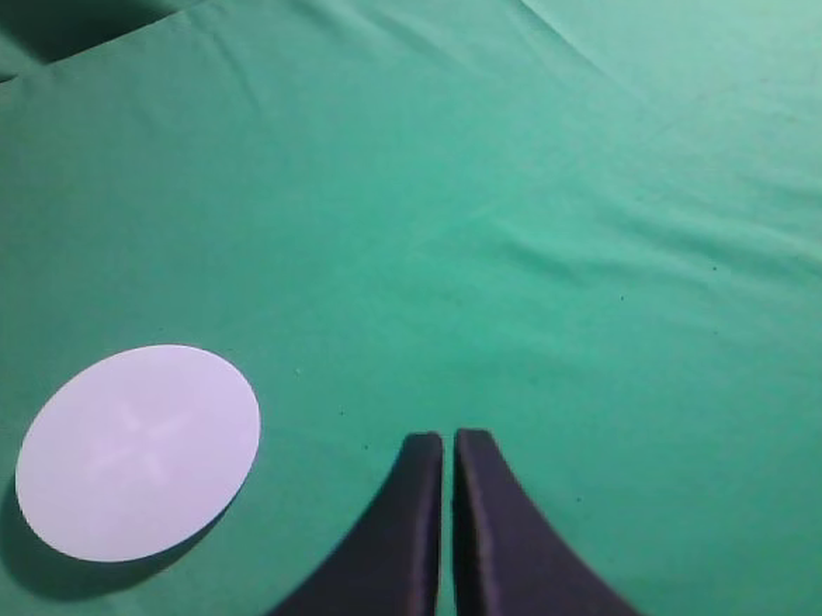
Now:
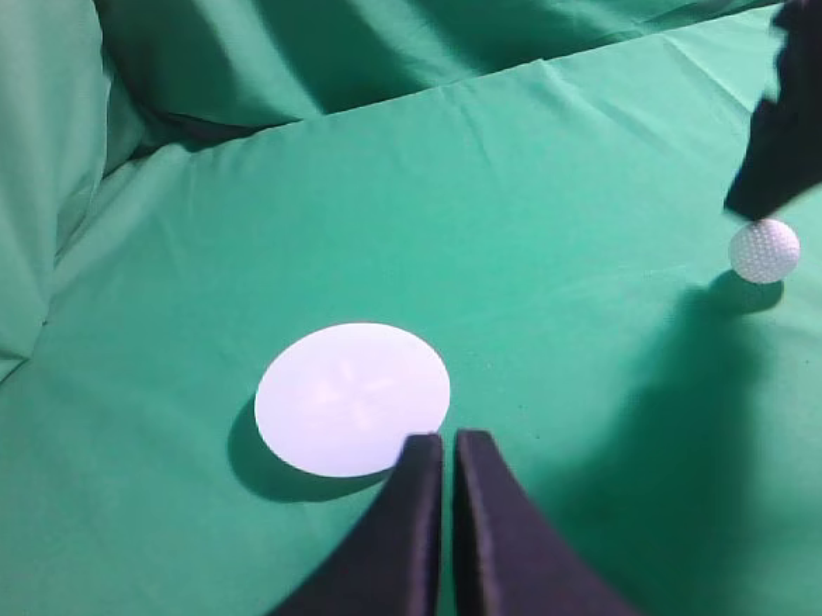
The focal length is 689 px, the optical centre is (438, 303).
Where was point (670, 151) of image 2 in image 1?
[455, 66]
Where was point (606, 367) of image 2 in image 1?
[425, 346]
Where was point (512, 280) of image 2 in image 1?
[308, 256]
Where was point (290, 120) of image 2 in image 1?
[0, 78]
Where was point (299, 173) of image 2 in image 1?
[25, 152]
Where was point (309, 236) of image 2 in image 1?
[53, 238]
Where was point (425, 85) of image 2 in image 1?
[164, 10]
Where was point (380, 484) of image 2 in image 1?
[195, 549]
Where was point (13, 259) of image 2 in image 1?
out of view
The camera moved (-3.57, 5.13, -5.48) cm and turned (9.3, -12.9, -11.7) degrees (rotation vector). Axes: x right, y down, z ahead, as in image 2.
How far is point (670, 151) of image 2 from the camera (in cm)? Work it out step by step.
In image 1: (455, 66)
Lens distortion: small
Corrected for the turn = (455, 66) rotated by (-9.3, 12.9, 11.7) degrees = (646, 203)
Shift in y = 203 - 151 = 52 px
Pixels from centre = 203 - 303 = -100 px
Depth = (focal length * move down - pixels from centre * move ahead) / shift = (689 * 5.13 - (-100) * (-5.48)) / 52 = (3534.57 - 548) / 52 = 2986.57 / 52 = 57.4 cm
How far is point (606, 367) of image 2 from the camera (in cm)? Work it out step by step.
In image 1: (425, 346)
Lens distortion: small
Corrected for the turn = (425, 346) rotated by (-9.3, 12.9, 11.7) degrees = (562, 475)
Shift in y = 475 - 367 = 108 px
Pixels from centre = 475 - 303 = 172 px
Depth = (focal length * move down - pixels from centre * move ahead) / shift = (689 * 5.13 - 172 * (-5.48)) / 108 = (3534.57 - (-942.56)) / 108 = 4477.13 / 108 = 41.5 cm
